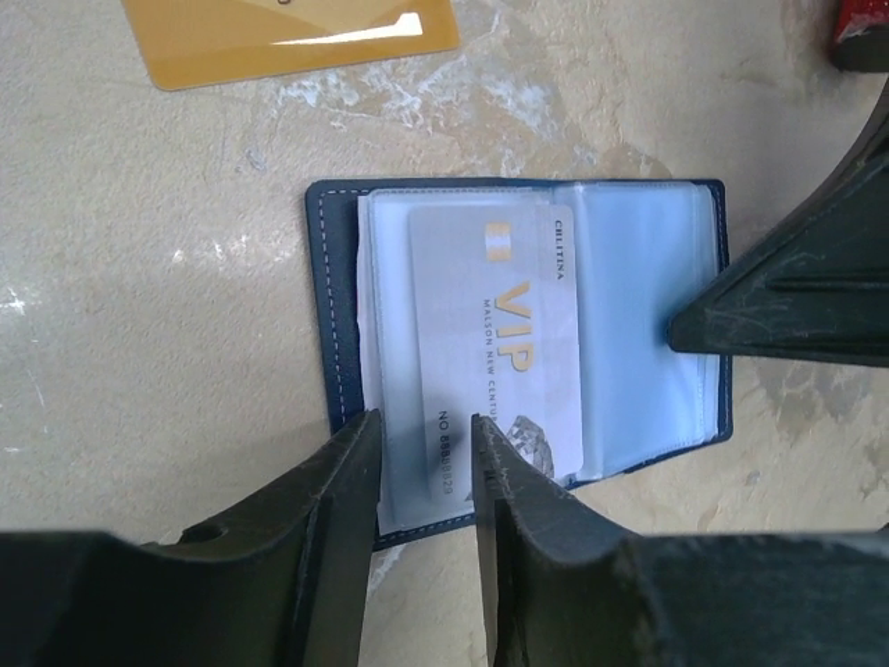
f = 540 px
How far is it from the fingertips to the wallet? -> approx. 4.0 in
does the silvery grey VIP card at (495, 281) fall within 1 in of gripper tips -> nope
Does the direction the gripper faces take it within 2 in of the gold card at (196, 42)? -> nope
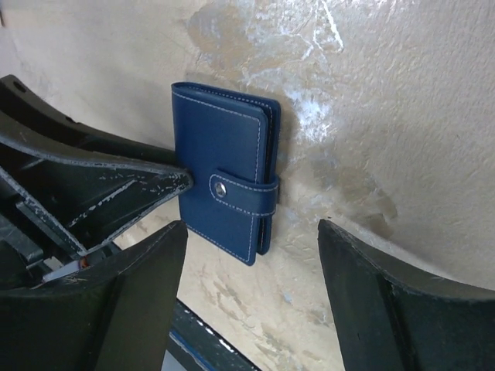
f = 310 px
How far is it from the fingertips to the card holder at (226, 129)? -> approx. 2.2 in
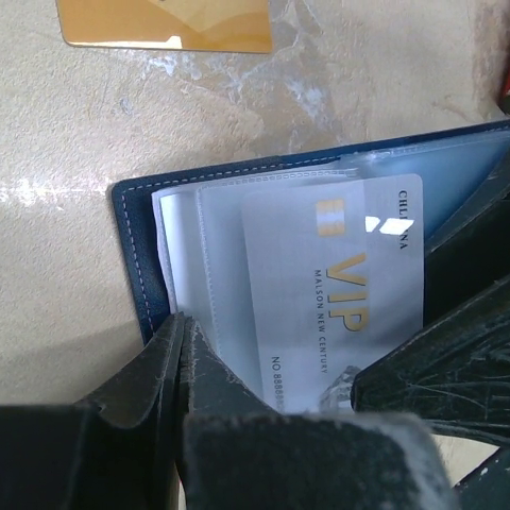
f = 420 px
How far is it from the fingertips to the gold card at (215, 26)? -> approx. 4.5 in
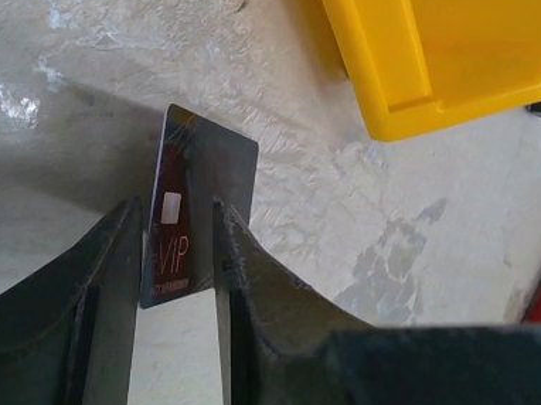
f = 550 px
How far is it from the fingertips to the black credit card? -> approx. 1.5 in
